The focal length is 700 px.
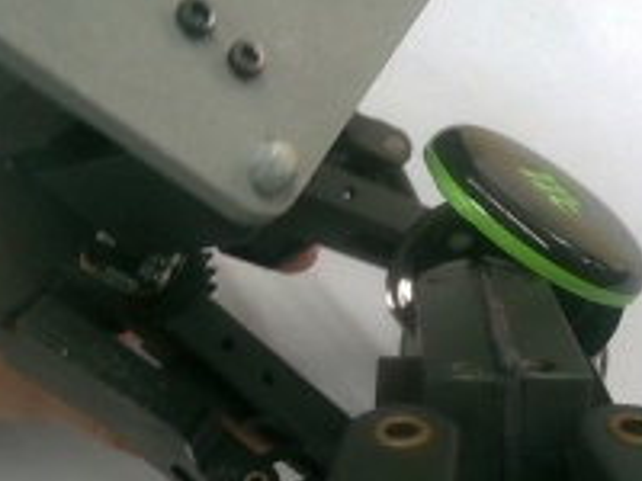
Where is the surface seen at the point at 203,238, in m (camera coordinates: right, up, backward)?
(-0.014, 0.000, -0.089)

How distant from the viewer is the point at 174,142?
64mm

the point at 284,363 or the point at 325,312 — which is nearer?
the point at 284,363

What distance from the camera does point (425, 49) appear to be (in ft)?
1.039

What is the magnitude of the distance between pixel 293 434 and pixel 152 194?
1.97 inches

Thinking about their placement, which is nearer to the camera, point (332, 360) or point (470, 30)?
point (332, 360)

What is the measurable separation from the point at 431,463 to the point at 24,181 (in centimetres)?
6.4

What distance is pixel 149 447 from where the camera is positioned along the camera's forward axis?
0.106 metres

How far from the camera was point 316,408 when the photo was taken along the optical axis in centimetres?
11.9

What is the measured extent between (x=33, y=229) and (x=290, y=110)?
0.145 ft

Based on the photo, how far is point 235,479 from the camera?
0.103m

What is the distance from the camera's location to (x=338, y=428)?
0.121m

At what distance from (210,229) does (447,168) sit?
55 mm

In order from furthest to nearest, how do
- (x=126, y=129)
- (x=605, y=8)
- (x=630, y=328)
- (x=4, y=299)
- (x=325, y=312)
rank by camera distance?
(x=605, y=8), (x=325, y=312), (x=630, y=328), (x=4, y=299), (x=126, y=129)

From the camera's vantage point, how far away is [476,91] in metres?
0.295

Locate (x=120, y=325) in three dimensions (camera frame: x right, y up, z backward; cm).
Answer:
(-2.8, -1.2, -10.3)

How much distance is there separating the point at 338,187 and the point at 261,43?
8.3 centimetres

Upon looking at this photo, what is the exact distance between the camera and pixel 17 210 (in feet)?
0.318

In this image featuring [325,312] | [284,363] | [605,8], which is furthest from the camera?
[605,8]

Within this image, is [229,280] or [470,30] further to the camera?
[470,30]

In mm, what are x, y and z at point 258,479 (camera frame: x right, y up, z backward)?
(-9, -37, -107)

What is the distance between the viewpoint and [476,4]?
330 millimetres
